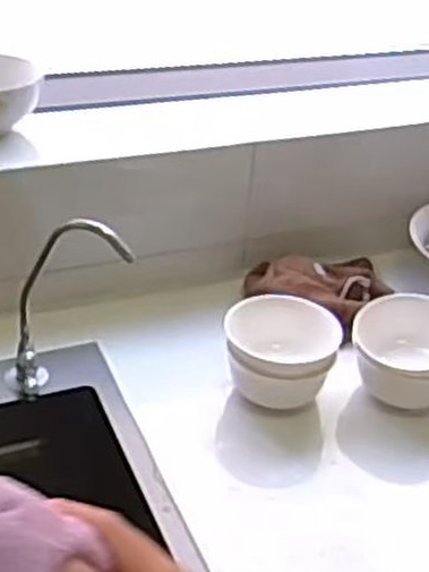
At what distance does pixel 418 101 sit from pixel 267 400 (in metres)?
0.565

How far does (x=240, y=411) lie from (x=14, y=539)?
51.2cm

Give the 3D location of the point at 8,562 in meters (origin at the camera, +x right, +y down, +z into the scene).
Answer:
(-0.092, 0.123, 0.403)

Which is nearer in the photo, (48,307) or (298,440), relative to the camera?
(298,440)

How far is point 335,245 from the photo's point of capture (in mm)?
1176

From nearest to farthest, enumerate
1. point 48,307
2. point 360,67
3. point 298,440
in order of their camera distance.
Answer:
point 298,440, point 48,307, point 360,67

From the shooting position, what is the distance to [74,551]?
16.51 inches

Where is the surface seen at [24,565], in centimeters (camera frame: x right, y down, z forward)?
(-8.4, 12.3, 40.0)

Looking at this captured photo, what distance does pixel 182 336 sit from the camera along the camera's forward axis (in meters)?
1.085

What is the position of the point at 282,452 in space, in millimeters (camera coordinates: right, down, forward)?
(67, 162, 872)

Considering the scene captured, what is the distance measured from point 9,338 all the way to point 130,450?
0.182 m

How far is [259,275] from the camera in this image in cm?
103.4

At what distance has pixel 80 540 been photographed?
0.423 metres

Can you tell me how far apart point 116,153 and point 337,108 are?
14.98 inches

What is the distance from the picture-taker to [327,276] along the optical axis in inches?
41.79

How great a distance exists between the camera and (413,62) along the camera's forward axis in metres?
1.280

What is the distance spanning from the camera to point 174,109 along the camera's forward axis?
1.344 metres

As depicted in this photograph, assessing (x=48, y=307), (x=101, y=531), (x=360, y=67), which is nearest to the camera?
(x=101, y=531)

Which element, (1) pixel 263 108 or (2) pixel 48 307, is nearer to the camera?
(2) pixel 48 307

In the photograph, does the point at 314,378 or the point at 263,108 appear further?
the point at 263,108

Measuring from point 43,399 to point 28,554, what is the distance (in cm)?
50.8

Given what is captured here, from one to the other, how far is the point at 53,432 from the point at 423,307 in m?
0.409

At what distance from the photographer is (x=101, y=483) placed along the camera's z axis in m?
0.909
